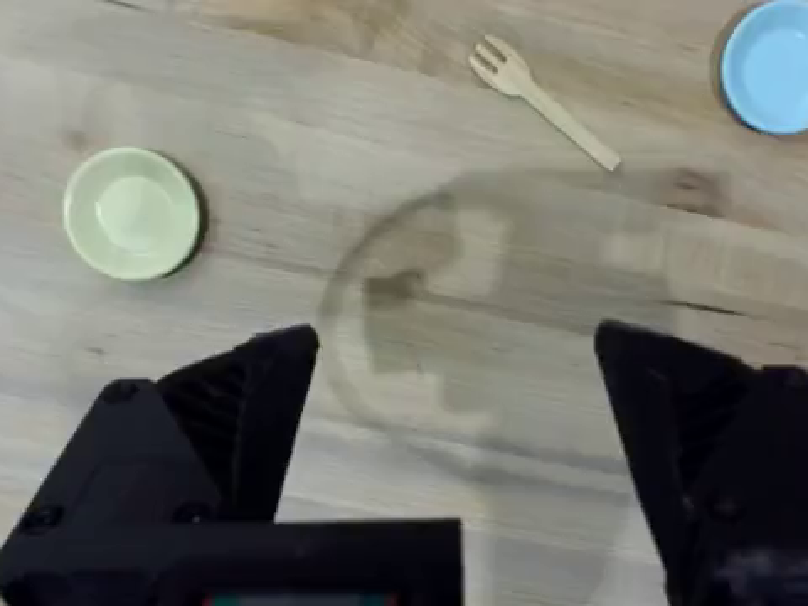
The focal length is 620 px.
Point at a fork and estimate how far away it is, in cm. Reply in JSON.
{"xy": [499, 64], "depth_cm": 37.5}
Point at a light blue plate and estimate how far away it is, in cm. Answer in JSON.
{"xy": [786, 59], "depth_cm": 38.4}
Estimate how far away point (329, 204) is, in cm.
38.5
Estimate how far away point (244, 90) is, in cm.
37.4
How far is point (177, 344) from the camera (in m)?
0.391
